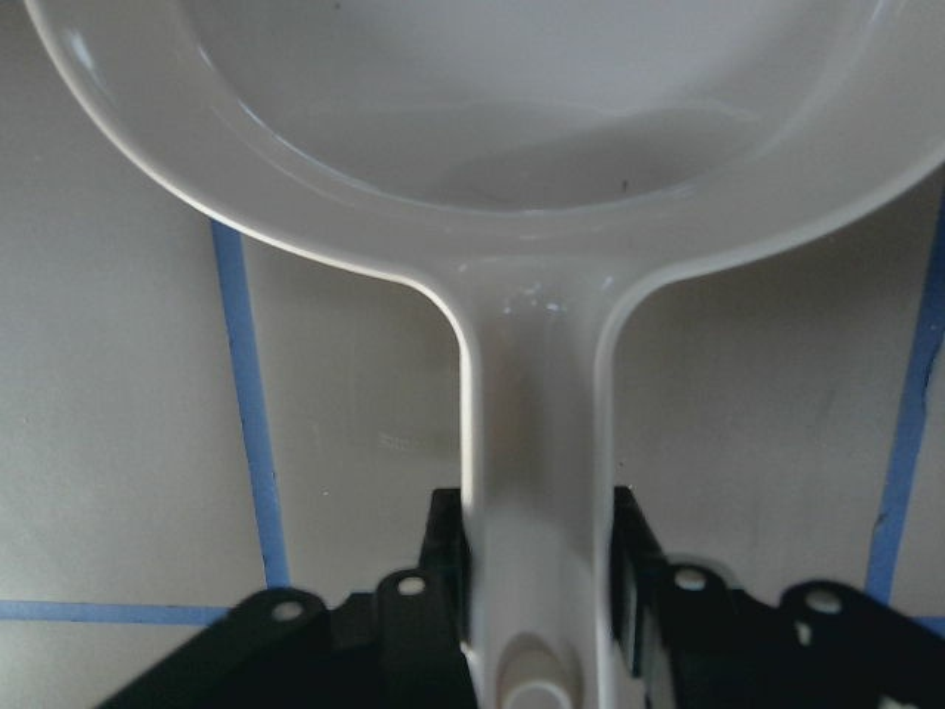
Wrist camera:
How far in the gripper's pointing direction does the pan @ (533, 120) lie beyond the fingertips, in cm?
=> About 5.9 cm, forward only.
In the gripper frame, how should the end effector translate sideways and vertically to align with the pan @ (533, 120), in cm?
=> Move 0.1 cm to the right and 9.5 cm up.
